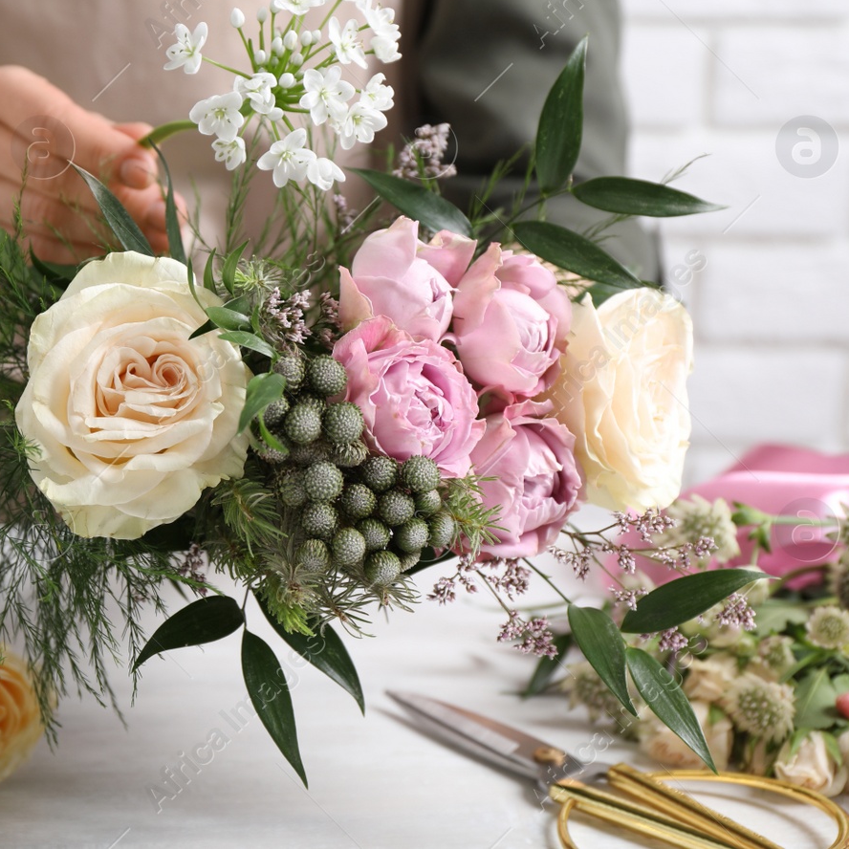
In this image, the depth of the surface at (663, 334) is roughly 55.0 cm.
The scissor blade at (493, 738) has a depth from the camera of 59.6 cm.
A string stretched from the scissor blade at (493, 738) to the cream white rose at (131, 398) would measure 22.4 cm.
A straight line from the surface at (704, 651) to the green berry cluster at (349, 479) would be 19.9 cm long.
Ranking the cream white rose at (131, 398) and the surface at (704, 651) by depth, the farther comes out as the surface at (704, 651).
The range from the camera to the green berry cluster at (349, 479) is 49.9 cm.
